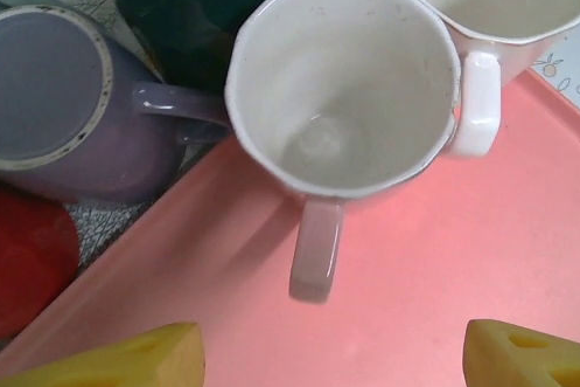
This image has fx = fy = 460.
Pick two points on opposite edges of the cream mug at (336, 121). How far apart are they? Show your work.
Physical size ≈ 7.8 cm
Edges: (245, 22), (394, 185)
Apparent size = √((394 − 245)² + (185 − 22)²) = 221 px
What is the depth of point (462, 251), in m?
0.26
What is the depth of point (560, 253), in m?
0.26
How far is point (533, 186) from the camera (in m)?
0.27
